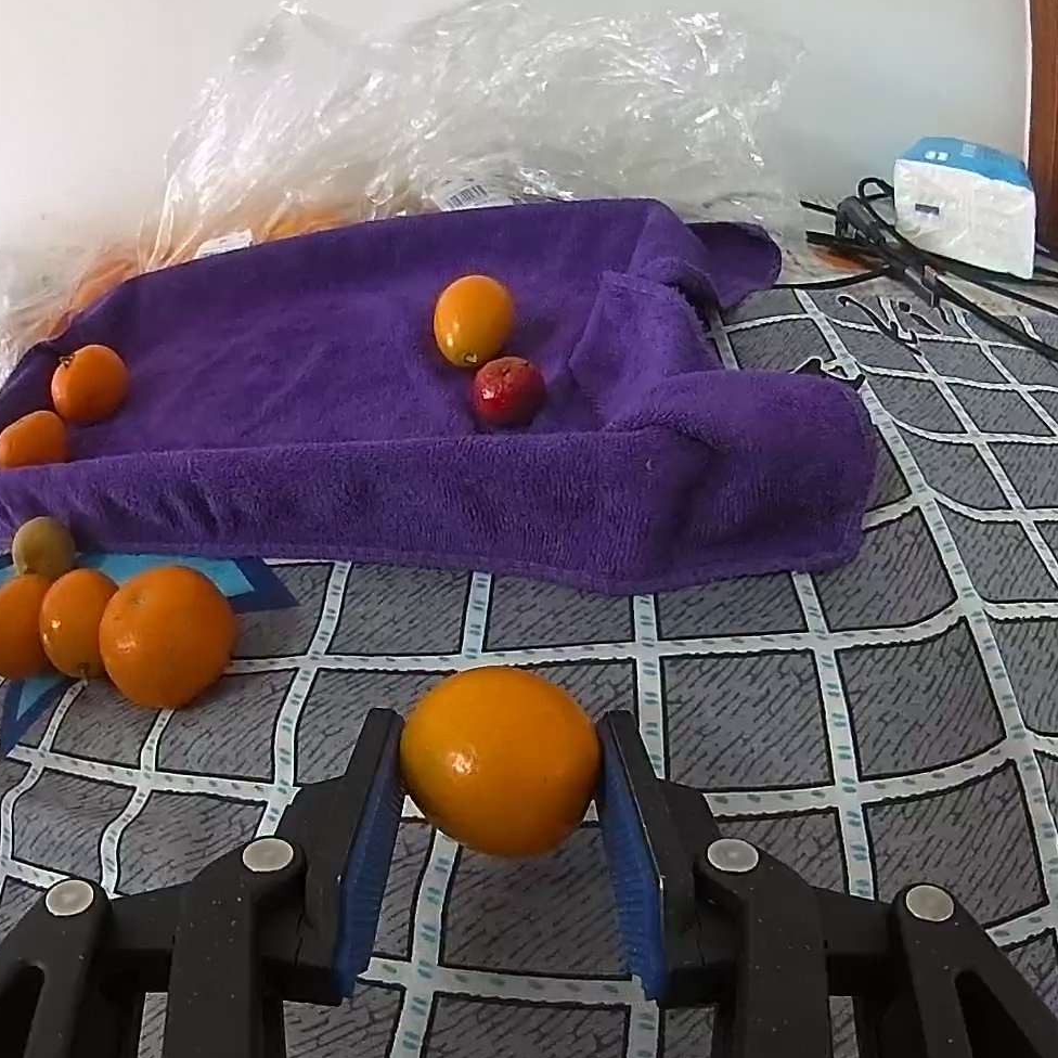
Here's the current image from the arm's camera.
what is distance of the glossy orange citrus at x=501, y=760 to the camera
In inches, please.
3.9 in
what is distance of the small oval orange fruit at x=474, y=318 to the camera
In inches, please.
9.4 in
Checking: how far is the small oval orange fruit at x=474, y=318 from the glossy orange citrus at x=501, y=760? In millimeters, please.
185 mm
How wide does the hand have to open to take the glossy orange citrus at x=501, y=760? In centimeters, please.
3.4 cm
